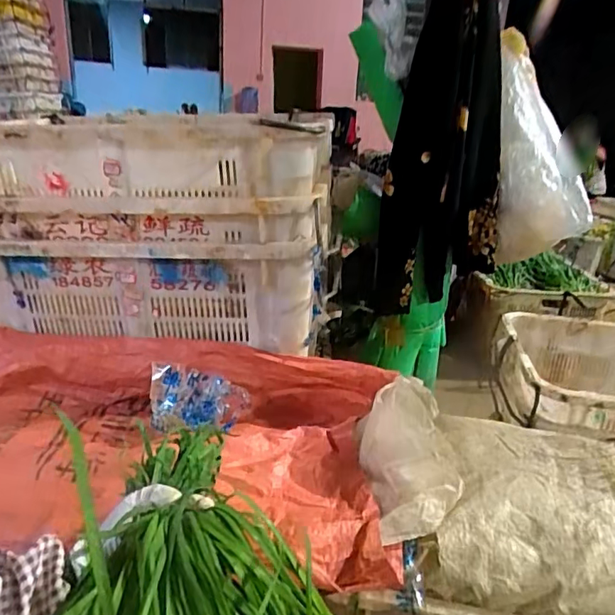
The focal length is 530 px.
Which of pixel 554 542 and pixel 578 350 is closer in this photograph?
pixel 554 542

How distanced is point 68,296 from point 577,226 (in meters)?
0.989

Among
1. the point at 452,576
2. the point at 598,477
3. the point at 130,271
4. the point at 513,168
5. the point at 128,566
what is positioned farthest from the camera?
the point at 513,168

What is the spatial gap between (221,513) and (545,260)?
2.319 m

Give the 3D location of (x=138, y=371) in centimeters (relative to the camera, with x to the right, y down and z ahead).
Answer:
(-30.6, 11.7, 95.3)

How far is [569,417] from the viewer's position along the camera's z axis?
1114 mm

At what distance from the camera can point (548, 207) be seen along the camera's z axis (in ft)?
3.572

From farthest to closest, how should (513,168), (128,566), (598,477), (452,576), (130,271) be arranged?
(513,168) → (130,271) → (598,477) → (452,576) → (128,566)

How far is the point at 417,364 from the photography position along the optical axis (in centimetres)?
135.8

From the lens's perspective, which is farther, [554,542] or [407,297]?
[407,297]

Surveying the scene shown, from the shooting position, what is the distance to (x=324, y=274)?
2.901 ft

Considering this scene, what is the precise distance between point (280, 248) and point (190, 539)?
1.772 ft

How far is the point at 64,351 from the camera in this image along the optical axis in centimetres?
94.4

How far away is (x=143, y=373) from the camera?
952mm

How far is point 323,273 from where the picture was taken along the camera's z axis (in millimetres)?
882

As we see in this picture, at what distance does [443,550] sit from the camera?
689 millimetres

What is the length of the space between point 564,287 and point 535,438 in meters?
1.618

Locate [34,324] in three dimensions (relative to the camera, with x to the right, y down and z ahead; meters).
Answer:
(-0.507, 0.032, 0.976)

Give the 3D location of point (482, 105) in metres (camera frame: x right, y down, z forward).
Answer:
(0.379, -0.438, 1.139)

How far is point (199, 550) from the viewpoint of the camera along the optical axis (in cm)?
43.1

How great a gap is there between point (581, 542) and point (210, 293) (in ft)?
2.223

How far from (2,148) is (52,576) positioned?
2.136 feet

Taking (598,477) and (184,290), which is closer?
(598,477)
